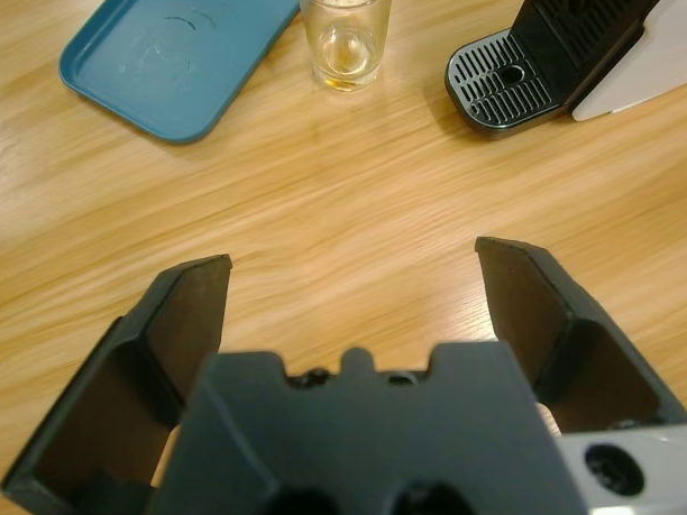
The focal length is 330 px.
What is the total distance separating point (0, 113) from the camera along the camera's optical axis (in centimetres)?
32.6

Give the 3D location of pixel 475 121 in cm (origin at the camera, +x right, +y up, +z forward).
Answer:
(11.1, 11.4, 28.4)

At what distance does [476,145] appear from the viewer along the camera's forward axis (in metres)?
0.304

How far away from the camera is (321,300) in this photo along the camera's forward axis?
0.912 ft

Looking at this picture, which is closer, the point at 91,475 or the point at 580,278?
the point at 91,475

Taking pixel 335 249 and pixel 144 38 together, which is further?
pixel 144 38

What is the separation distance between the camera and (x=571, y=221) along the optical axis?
0.284 meters

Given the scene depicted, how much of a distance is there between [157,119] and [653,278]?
45.6 cm

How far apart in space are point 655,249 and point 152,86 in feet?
1.547

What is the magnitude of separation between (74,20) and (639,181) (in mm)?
563

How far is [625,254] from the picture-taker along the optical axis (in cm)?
27.5

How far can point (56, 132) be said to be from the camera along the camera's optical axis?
0.321m

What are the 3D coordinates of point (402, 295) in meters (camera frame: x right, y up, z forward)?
(0.049, -0.032, 0.276)

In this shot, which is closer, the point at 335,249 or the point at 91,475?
the point at 91,475

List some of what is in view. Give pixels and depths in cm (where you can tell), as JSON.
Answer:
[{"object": "clear glass", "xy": [346, 39]}, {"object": "blue tray", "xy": [167, 56], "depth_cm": 33.0}]

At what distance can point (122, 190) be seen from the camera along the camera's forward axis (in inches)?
12.06

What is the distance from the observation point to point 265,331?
274mm

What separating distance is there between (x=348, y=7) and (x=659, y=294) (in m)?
0.331
